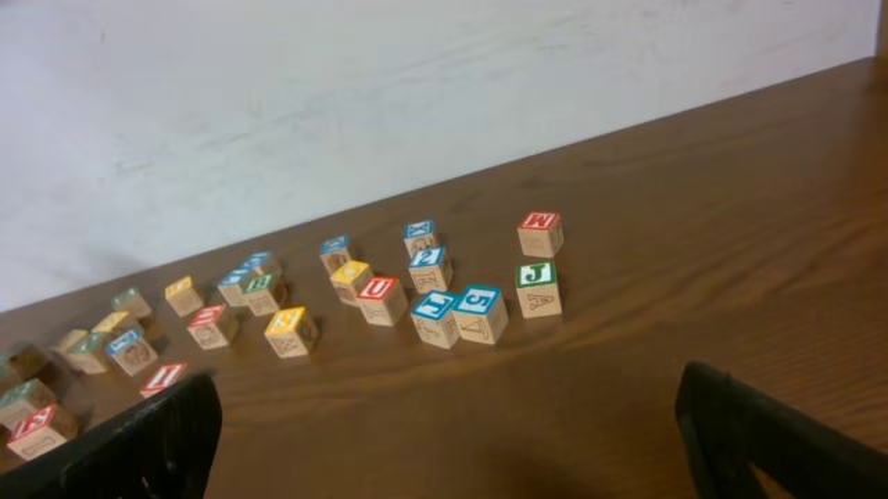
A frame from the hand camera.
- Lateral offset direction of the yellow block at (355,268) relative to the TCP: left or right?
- left
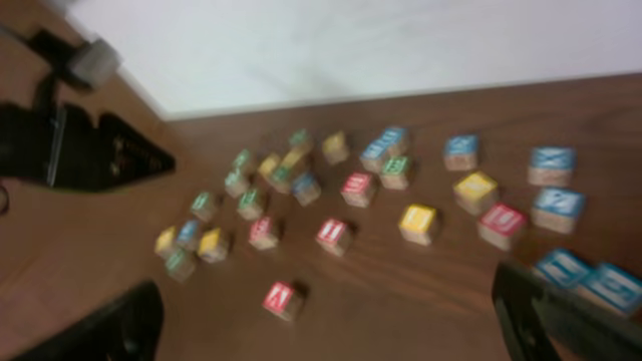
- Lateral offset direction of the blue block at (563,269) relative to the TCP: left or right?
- right
